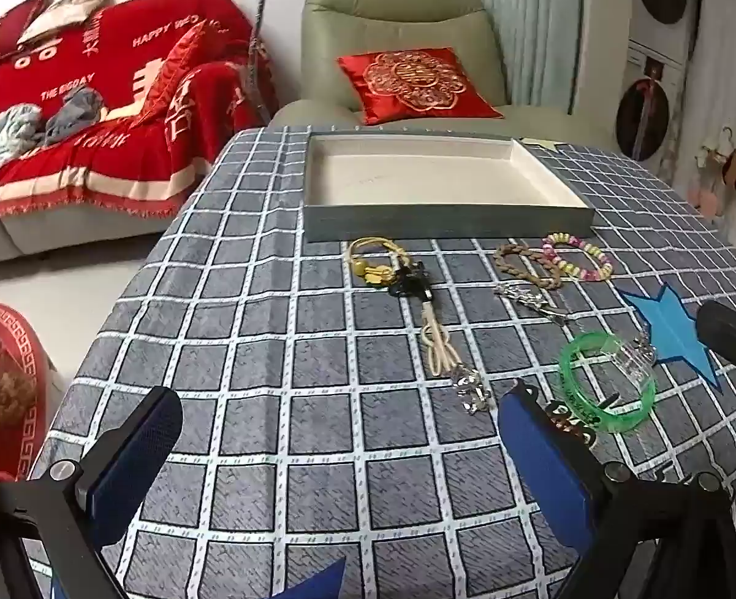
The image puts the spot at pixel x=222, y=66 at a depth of 83cm.
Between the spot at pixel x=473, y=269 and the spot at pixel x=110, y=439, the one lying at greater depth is the spot at pixel x=473, y=269.
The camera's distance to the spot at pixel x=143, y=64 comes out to 114cm.
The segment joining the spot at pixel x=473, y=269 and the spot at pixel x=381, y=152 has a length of 25cm.
